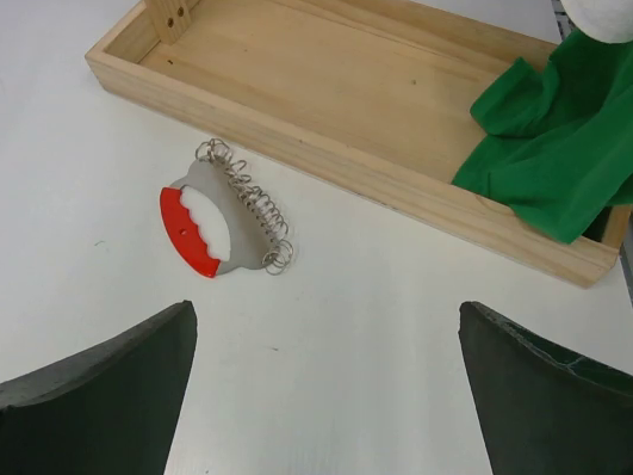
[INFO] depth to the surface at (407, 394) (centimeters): 37.7
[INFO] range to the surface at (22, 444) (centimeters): 6.7
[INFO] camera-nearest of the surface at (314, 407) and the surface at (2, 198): surface at (314, 407)
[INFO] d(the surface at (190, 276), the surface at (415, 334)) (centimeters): 21.4
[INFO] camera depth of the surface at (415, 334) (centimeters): 40.1
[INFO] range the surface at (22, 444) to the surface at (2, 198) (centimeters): 52.1
